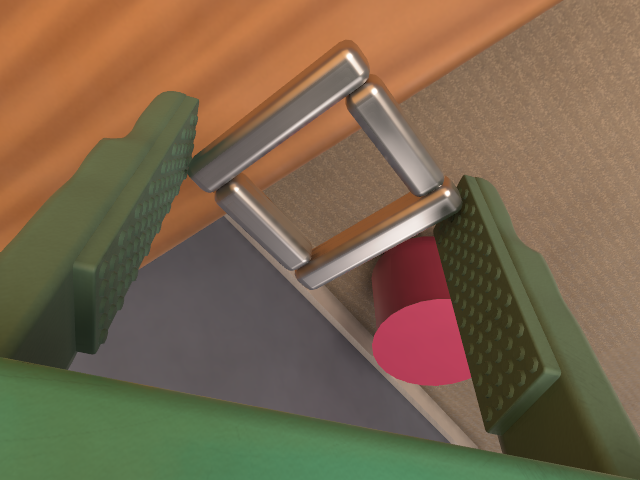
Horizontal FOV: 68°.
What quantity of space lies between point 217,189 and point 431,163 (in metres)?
0.057

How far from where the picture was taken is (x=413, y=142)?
11.8cm

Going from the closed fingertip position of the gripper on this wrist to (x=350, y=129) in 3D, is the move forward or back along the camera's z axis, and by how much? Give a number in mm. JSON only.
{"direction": "forward", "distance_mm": 73}

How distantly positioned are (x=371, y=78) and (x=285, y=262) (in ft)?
0.192

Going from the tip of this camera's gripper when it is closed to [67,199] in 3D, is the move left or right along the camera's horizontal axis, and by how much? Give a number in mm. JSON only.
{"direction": "left", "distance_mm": 45}

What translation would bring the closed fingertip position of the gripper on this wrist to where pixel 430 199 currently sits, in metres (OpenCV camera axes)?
(0.028, 0.013, -0.016)

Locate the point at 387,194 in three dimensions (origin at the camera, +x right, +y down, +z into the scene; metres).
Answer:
(0.171, -0.116, 1.216)

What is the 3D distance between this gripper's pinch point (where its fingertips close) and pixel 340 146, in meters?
1.017

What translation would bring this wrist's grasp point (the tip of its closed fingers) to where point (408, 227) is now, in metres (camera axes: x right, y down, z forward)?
(0.023, 0.020, -0.011)

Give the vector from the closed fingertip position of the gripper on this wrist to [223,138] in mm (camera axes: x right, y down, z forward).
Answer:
(-27, -2, -22)

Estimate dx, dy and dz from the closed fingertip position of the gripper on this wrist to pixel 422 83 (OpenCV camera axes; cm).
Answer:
(4.2, -4.3, 5.9)

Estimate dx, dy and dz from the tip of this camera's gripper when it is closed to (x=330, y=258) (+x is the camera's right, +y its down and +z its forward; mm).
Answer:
(1, 29, -2)

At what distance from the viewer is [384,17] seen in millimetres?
187

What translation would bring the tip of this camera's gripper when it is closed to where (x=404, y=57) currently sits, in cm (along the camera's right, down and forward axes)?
(3.3, -5.1, 5.1)

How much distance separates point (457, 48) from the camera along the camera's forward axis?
0.193 meters

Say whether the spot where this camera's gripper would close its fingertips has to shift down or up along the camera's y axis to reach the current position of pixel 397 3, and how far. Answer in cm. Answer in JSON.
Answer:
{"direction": "up", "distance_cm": 6.7}

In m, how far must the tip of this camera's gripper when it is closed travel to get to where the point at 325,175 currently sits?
1.054

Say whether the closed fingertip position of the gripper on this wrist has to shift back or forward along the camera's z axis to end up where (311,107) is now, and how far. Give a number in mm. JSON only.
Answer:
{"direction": "back", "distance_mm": 31}

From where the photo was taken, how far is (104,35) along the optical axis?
195 millimetres

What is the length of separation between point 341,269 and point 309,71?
5.9cm
